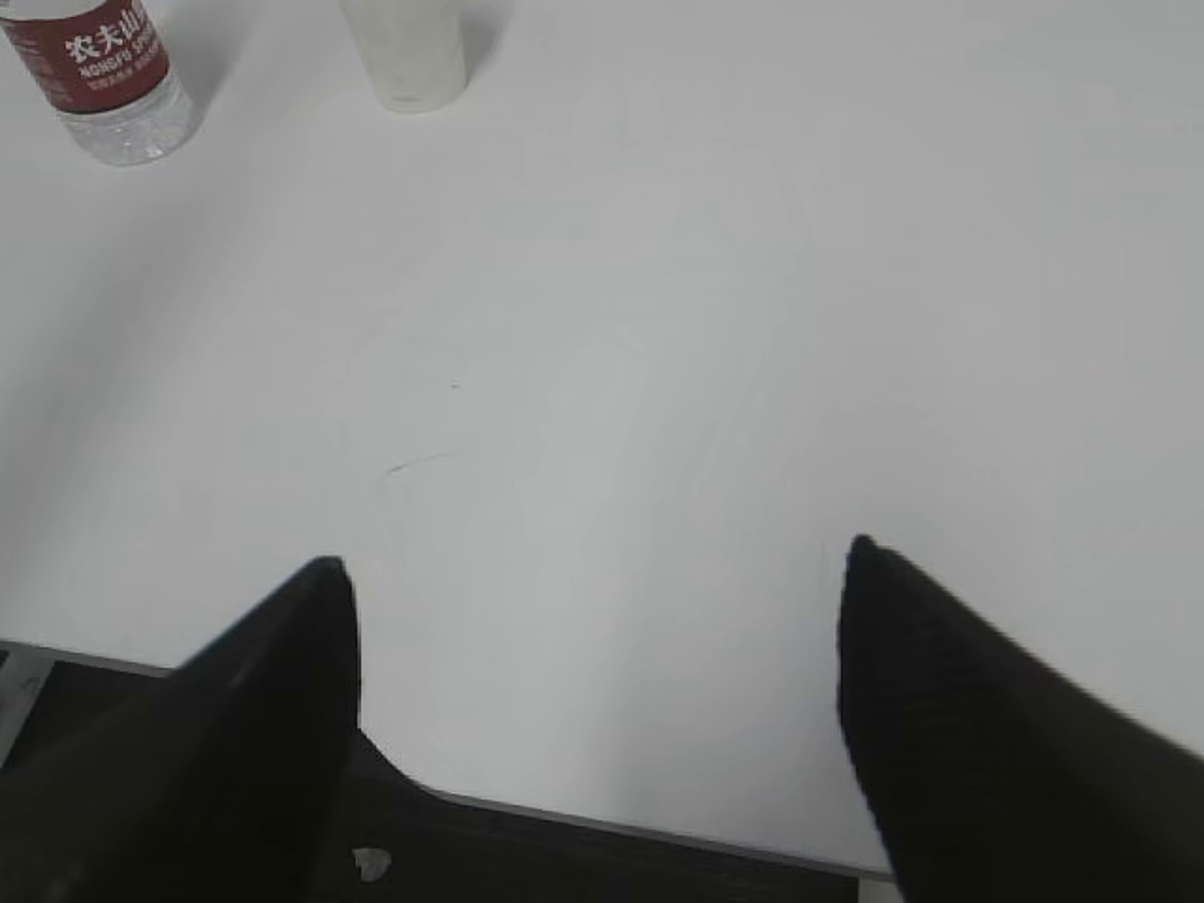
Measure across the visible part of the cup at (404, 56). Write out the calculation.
True span ≈ 5.7 cm
Opposite edges: (360, 56), (465, 56)
Apparent span = 465 - 360 = 105 px
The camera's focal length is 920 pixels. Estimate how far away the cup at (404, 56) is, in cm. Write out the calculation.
Depth = focal length * true span / apparent span = 920 * 5.7 / 105 = 49.9 cm
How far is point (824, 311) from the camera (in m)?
0.425
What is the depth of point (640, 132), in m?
0.499
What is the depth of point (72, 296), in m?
0.454
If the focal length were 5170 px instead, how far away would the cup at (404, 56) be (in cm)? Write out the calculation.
Depth = focal length * true span / apparent span = 5170 * 5.7 / 105 = 280.7 cm
